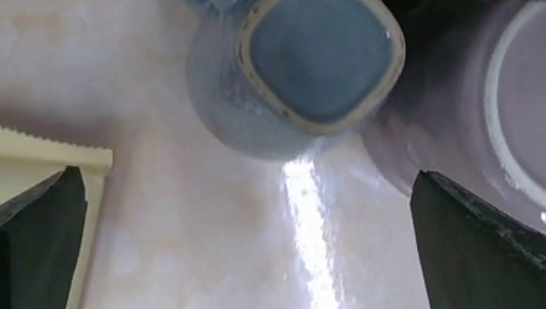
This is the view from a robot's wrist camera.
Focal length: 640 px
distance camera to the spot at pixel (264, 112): 172 millimetres
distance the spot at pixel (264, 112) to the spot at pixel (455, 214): 68 millimetres
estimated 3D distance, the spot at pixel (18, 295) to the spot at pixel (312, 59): 94 millimetres
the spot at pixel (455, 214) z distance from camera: 120 millimetres
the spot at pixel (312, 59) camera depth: 169 millimetres
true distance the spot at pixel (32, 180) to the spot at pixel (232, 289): 88 millimetres
